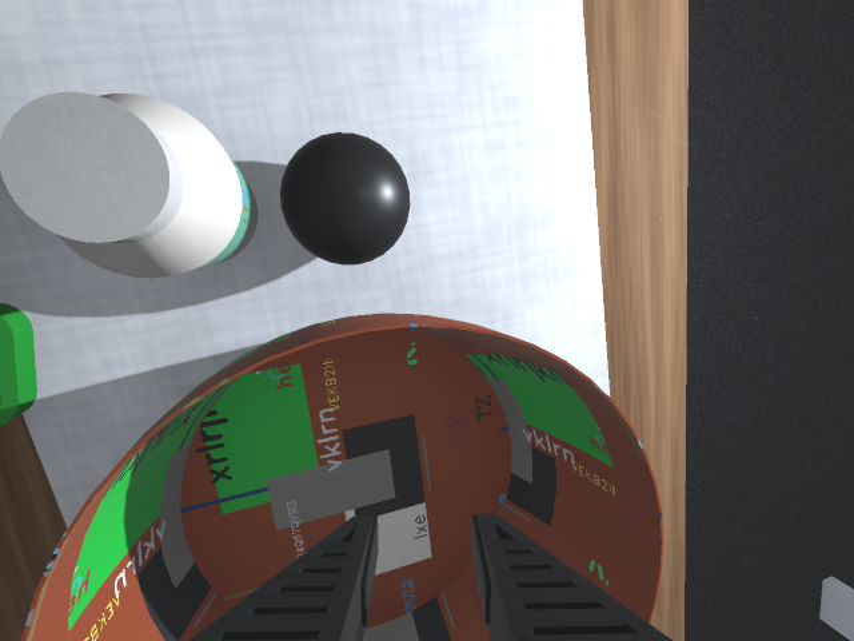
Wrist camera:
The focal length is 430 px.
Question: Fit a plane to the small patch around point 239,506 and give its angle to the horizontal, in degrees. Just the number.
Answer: 0

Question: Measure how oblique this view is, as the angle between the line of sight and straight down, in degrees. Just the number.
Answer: 20

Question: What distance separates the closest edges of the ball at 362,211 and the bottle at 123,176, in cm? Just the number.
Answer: 1.1

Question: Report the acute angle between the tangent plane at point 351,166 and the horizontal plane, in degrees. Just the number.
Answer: 23

